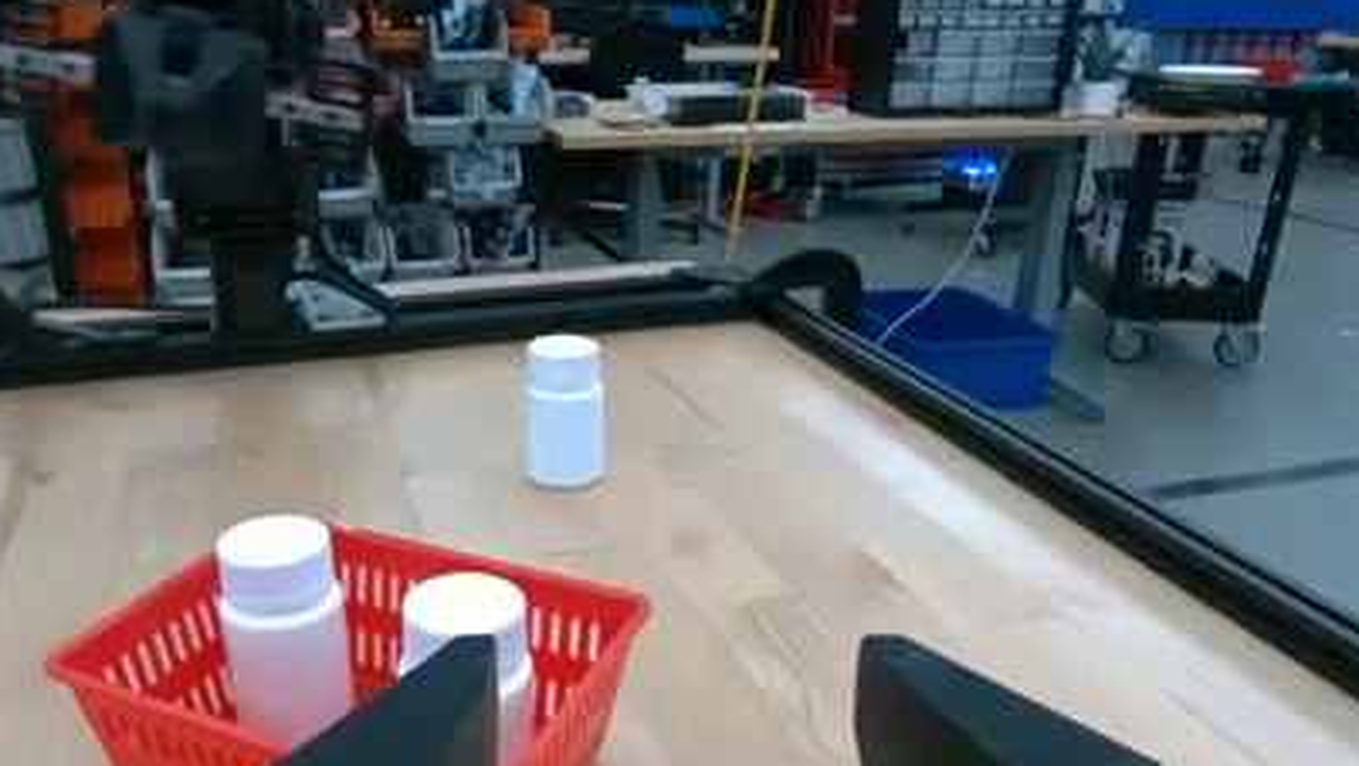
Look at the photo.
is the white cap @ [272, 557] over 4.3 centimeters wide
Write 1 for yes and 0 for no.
0

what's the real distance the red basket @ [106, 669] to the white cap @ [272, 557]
distance from the red basket @ [106, 669] to the white cap @ [272, 557] is roughly 6.0 centimeters

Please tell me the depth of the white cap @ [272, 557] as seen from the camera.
Looking through the camera, the white cap @ [272, 557] is about 33.9 centimeters away.

